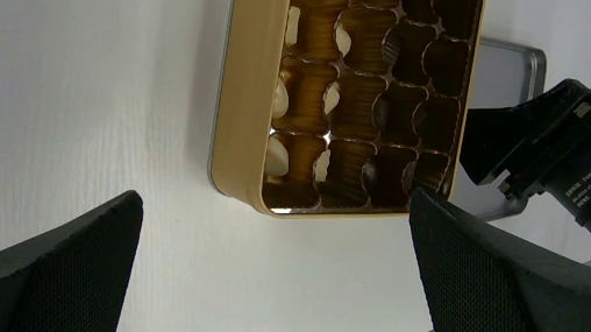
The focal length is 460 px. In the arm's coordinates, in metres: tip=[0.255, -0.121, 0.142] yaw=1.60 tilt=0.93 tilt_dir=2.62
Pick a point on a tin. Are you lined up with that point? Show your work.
Tin: at (247, 65)
Spot straight below the gripper: (136, 146)
Offset right in the image ~ 0.056 m
Offset up in the image ~ 0.045 m
Image right, in the arm's axes = (cos(yaw), sin(yaw)) = (cos(1.60), sin(1.60)) = (-0.029, 1.000)
Image up, in the arm's axes = (-sin(yaw), cos(yaw)) = (-1.000, -0.029)
Move = offset right * image right + offset up * image up = 0.056 * (-0.029, 1.000) + 0.045 * (-1.000, -0.029) = (-0.047, 0.055) m
Target = tip + move = (0.255, -0.121) + (-0.047, 0.055) = (0.208, -0.066) m
Distance to move = sqrt((-0.047)**2 + 0.055**2) = 0.072 m
Lined up (within 0.02 m)? 0.072 >= 0.02, so no
